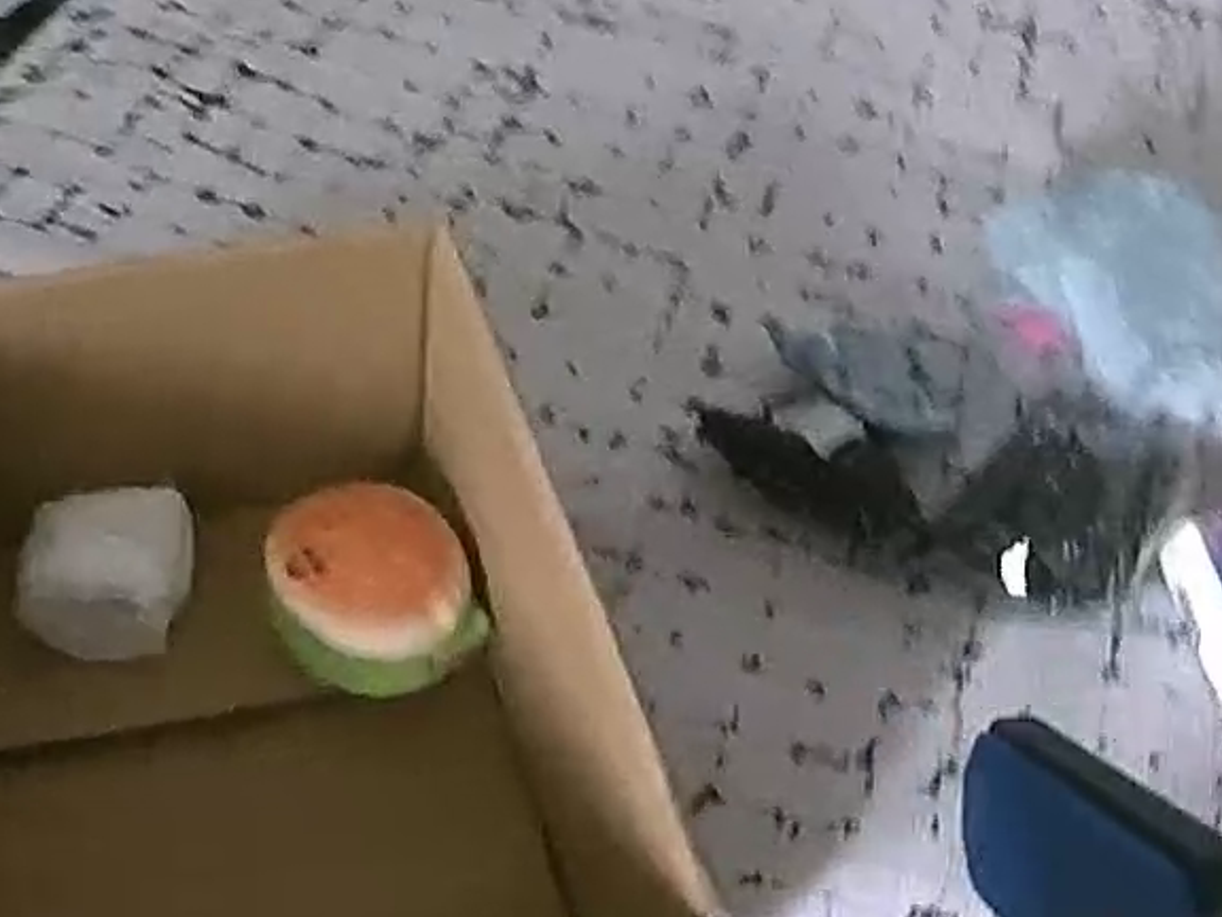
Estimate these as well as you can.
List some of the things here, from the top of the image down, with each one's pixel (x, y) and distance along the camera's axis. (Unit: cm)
1. white cube object: [102, 576]; 39.0 cm
2. orange and green round toy: [370, 584]; 38.4 cm

